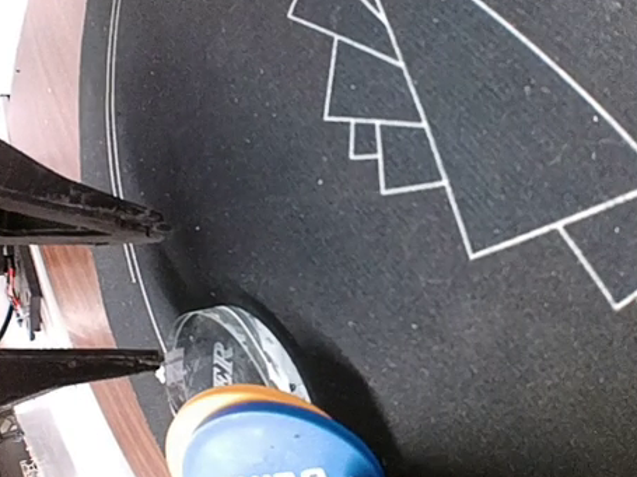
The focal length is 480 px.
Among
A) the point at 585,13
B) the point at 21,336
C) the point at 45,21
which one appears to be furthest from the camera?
the point at 21,336

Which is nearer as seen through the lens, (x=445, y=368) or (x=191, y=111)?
(x=445, y=368)

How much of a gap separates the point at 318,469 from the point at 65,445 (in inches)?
15.10

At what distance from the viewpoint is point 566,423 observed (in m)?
0.065

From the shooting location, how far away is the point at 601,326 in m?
0.061

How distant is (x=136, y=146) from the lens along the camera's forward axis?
16.6 centimetres

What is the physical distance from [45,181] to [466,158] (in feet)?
0.347

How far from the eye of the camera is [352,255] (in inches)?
3.75

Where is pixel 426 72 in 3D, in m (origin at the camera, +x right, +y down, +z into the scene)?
(0.019, -0.029, 0.079)

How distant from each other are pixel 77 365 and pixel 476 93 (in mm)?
111

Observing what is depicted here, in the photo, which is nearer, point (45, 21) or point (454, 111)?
point (454, 111)

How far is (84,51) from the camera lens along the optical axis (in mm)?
212

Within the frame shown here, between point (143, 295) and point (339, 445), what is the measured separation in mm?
111

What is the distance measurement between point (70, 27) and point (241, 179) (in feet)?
0.700

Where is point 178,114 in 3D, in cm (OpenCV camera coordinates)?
(-4.4, -3.9, 14.1)

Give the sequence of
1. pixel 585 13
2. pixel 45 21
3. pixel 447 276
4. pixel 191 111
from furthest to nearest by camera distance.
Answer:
pixel 45 21 → pixel 191 111 → pixel 447 276 → pixel 585 13

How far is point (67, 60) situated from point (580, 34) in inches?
10.87

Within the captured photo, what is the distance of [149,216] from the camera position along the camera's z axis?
13.4 cm

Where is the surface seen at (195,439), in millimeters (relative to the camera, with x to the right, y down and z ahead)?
(-28, 44, 97)

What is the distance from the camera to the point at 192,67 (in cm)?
13.4

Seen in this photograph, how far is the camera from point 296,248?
0.107 meters

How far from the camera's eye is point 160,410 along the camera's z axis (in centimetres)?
17.7
